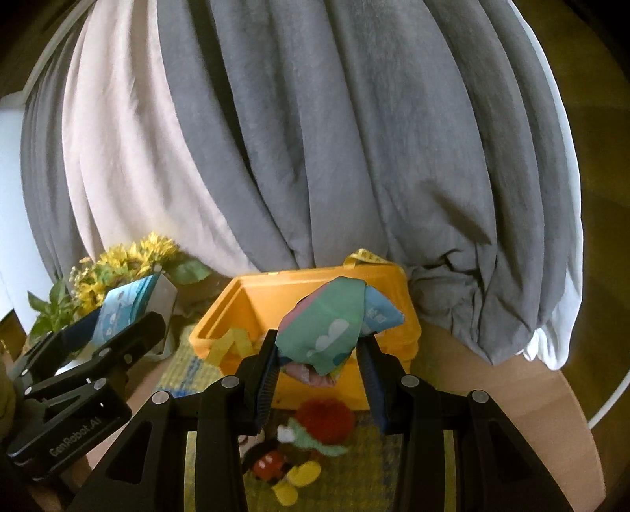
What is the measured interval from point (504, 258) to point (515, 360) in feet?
0.625

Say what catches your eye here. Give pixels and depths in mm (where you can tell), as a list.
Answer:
- round wooden tabletop (531, 414)
- orange basket (236, 299): 398 mm
- bunched pastel cloth (330, 323): 97 mm

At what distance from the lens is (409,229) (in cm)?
42.0

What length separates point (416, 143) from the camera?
292 mm

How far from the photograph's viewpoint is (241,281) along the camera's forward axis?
430 millimetres

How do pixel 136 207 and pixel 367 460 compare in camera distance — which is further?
pixel 136 207

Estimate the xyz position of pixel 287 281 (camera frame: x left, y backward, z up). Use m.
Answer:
(0.055, -0.420, -0.019)

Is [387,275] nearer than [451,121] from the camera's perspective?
No

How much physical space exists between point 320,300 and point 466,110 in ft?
1.064

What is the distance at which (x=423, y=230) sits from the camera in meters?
0.397

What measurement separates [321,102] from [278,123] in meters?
0.093

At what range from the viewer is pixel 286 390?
0.314 meters

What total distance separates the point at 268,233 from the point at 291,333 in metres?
0.367

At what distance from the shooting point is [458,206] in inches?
12.09

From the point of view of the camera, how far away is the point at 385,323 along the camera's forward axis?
3.84 inches

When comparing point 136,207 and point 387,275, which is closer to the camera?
point 387,275

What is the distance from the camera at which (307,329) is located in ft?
0.320

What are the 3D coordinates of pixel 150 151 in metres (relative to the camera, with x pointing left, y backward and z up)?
(0.362, -0.382, 0.257)
